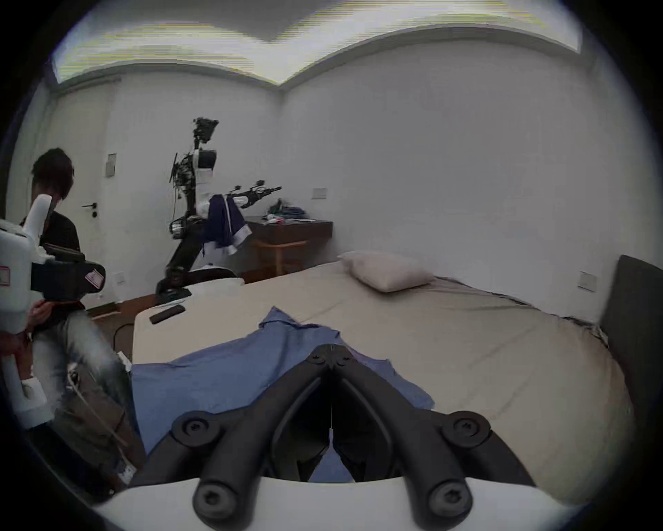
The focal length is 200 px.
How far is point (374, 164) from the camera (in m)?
1.319
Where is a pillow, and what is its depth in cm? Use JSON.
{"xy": [385, 271], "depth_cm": 88.9}
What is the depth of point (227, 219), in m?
1.052
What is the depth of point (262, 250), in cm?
147.7
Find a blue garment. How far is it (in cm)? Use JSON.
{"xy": [224, 376], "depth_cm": 36.8}
